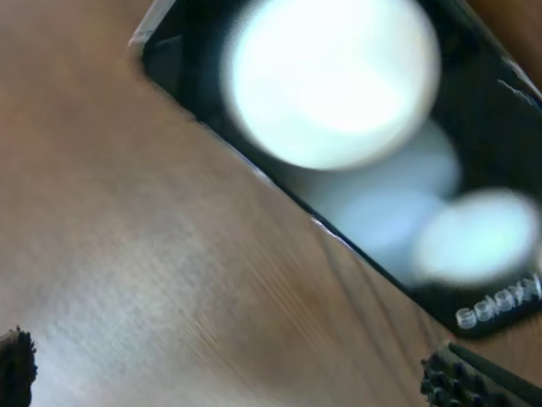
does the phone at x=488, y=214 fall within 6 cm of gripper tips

Nope

